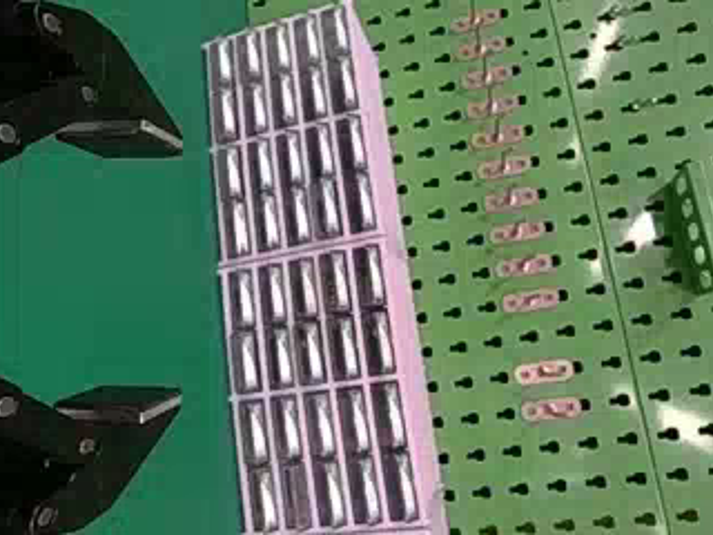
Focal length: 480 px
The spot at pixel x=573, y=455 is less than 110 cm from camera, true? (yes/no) yes
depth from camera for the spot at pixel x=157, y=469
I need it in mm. 470
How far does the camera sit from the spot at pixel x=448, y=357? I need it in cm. 68.3
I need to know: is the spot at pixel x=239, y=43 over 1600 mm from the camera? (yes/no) no
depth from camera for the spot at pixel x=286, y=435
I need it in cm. 57.3
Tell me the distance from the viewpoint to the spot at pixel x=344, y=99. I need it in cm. 62.1
